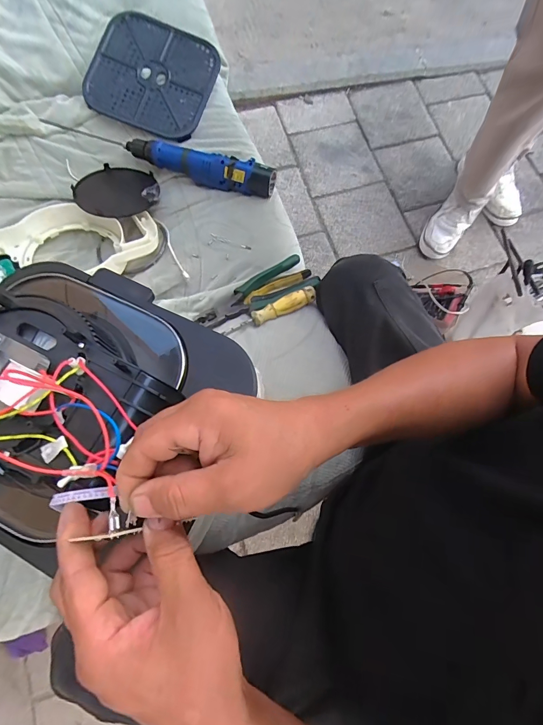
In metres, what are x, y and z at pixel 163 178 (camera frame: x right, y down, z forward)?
(-0.192, -0.329, 0.659)

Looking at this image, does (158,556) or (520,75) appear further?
(520,75)

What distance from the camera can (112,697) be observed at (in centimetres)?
19.3

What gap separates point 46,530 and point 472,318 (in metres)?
0.879

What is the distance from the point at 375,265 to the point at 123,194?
44.1cm

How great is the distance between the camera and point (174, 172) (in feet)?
2.130

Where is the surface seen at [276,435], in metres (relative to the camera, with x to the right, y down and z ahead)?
(0.004, 0.048, 0.234)

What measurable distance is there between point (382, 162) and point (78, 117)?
0.861 meters

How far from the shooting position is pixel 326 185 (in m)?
1.112

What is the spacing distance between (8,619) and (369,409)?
1.611 feet

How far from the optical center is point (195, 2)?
67.3cm

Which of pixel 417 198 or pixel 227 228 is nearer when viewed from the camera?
pixel 227 228

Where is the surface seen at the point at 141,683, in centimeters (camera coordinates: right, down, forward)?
(-7.2, 17.8, 19.5)

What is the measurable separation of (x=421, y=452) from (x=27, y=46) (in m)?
0.922

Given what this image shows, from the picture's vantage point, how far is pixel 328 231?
3.547 feet

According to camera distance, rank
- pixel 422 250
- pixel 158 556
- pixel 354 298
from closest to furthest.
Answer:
pixel 158 556
pixel 354 298
pixel 422 250

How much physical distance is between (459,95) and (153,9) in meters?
1.000

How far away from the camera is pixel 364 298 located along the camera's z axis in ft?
1.567

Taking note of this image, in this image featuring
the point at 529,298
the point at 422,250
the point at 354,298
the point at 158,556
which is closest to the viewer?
the point at 158,556

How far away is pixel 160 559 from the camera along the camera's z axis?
0.224 metres

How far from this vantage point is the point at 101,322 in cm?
39.9

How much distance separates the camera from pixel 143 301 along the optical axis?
410mm

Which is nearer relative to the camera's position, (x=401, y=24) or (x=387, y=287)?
(x=387, y=287)
